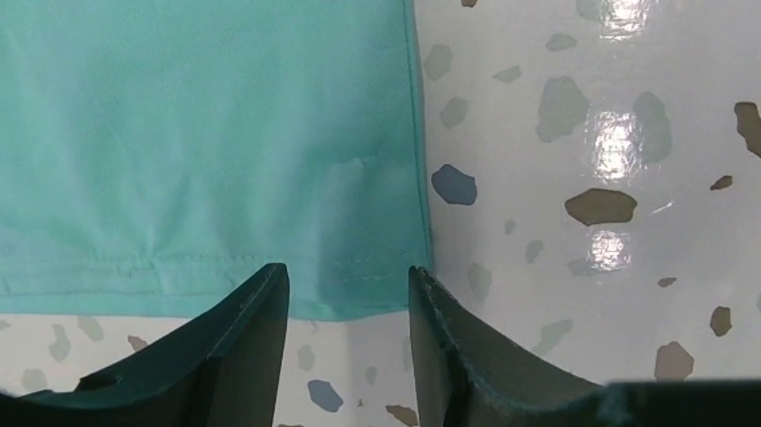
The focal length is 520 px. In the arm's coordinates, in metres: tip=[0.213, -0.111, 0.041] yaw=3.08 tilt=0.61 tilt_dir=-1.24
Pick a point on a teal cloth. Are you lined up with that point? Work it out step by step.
Teal cloth: at (178, 66)
Going straight down, the gripper lands at: (376, 233)
Gap right in the image ≈ -0.071 m
Gap up in the image ≈ 0.056 m
Image right, in the arm's axes = (cos(yaw), sin(yaw)) = (cos(3.08), sin(3.08)) = (-0.998, 0.062)
Image up, in the arm's axes = (-sin(yaw), cos(yaw)) = (-0.062, -0.998)
Move = gap right × image right + gap up × image up = -0.071 × (-0.998, 0.062) + 0.056 × (-0.062, -0.998) = (0.067, -0.060) m
Goal = tip + move = (0.213, -0.111) + (0.067, -0.060) = (0.280, -0.171) m
Length of the move = √(0.067² + (-0.060)²) = 0.090 m
Lined up (within 0.02 m)? 0.090 ≥ 0.02, so no
